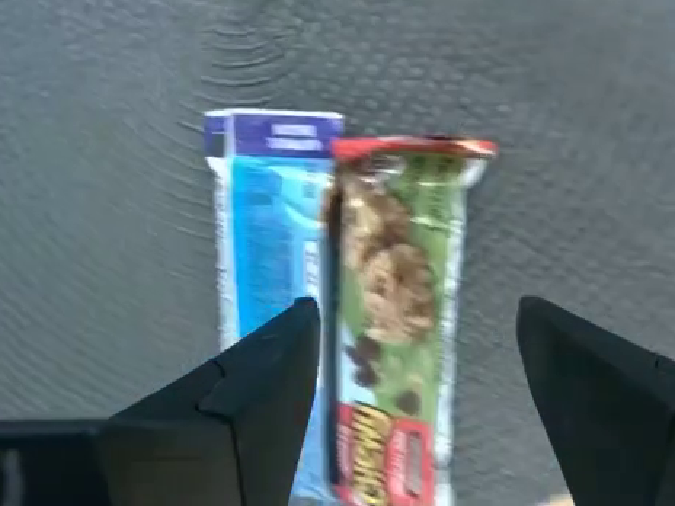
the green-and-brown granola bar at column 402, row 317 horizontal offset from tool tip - 0.006 meters to the left.
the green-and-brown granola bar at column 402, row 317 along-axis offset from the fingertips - 0.019 meters.
